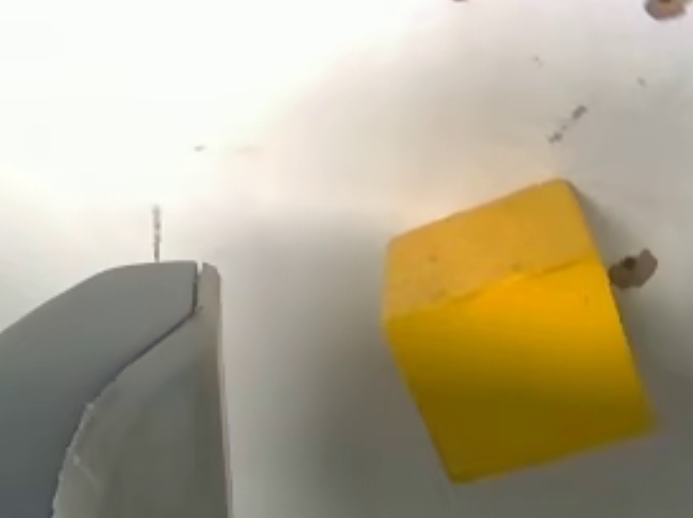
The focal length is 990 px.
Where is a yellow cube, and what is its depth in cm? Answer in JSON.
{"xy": [504, 332], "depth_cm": 18.4}
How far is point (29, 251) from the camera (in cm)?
23.5
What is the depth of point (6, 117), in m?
0.22
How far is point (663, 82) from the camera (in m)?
0.19
